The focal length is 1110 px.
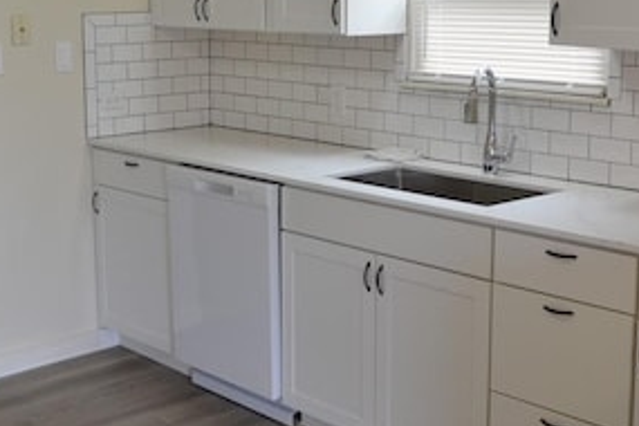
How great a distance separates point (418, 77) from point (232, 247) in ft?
2.99

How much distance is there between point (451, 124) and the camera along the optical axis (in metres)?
3.93

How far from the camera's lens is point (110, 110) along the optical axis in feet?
15.0

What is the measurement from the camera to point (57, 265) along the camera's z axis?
4501 mm

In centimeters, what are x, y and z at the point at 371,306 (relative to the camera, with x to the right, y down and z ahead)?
(16, 29, 348)

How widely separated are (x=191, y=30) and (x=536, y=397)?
237 cm

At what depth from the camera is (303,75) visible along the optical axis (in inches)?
176

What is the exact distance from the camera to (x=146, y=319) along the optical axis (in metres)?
4.42

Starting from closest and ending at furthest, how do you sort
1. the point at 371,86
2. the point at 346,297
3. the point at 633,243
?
the point at 633,243
the point at 346,297
the point at 371,86

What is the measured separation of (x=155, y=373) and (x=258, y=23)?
4.72 feet

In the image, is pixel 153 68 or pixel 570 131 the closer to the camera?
pixel 570 131

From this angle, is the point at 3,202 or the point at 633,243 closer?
the point at 633,243

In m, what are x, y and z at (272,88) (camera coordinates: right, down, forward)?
(-0.20, -0.52, 4.62)

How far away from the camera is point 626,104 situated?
340cm

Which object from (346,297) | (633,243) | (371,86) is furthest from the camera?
(371,86)

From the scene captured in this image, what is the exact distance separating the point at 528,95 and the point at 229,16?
1.24 metres

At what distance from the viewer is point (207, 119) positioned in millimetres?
4905

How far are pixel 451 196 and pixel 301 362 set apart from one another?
0.76 m

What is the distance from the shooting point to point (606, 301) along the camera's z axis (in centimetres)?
284

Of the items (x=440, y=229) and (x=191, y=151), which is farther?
(x=191, y=151)

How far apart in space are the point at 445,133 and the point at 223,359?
1144 millimetres

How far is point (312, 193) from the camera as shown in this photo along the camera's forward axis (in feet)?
11.9

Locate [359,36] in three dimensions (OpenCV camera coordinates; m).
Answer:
(0.15, -0.66, 4.14)
